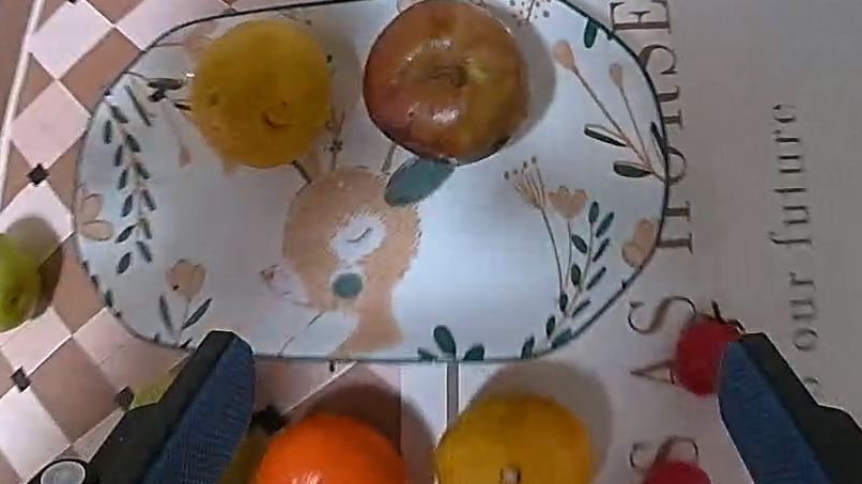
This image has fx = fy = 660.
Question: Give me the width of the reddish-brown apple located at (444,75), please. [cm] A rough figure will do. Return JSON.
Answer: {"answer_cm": 6}

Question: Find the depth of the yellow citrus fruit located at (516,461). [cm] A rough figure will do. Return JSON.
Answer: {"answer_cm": 21}

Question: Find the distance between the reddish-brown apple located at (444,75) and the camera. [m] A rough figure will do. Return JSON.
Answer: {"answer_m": 0.24}

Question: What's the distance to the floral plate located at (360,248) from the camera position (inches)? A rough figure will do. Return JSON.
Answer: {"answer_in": 11}

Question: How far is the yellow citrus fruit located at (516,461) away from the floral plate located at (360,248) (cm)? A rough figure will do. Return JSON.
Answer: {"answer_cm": 12}

